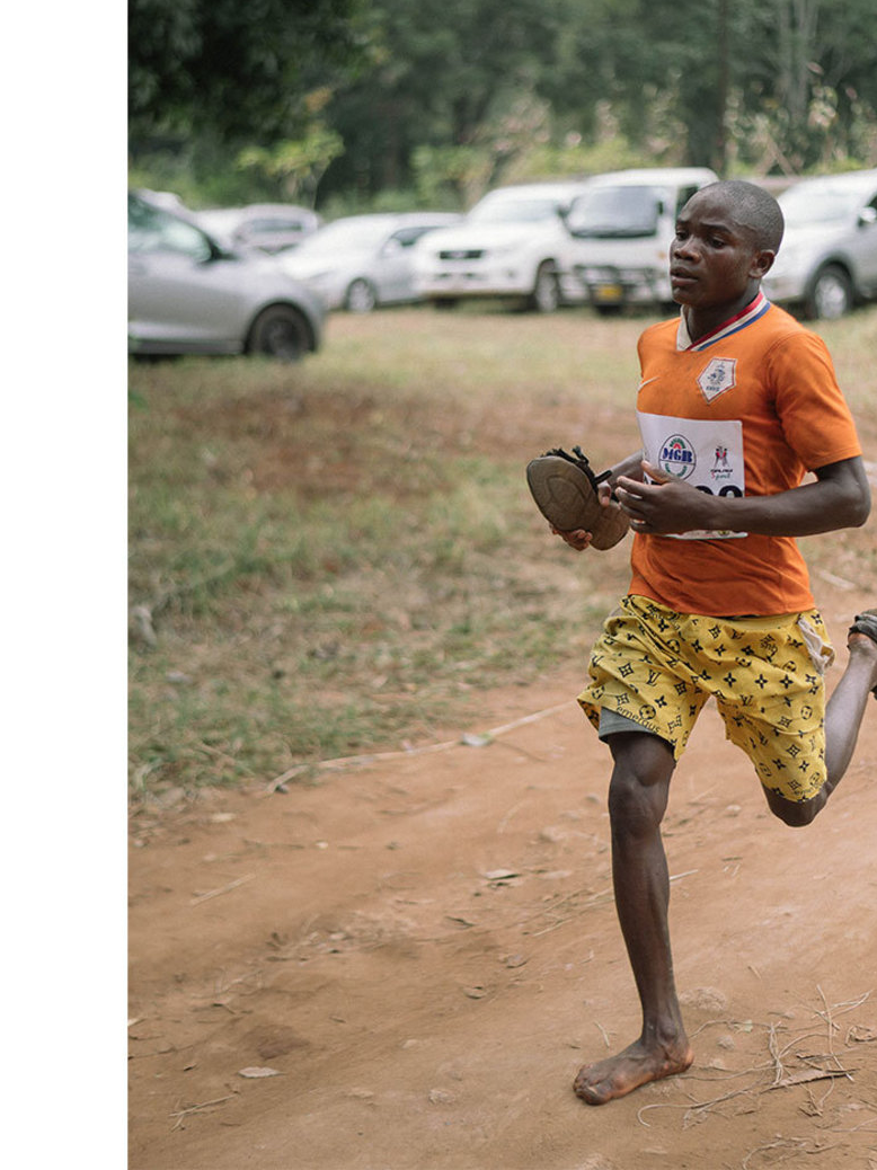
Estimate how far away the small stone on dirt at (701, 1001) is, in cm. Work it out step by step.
Opposite edges: (683, 992), (727, 1008)
Actual size ≈ 9.5 cm
Size in the image = sqrt((727 - 683)^2 + (1008 - 992)^2) = 47 px
Focal length ≈ 1500 px
Distance = focal length * actual size / size in the image = 1500 * 9.5 / 47 = 303.2 cm
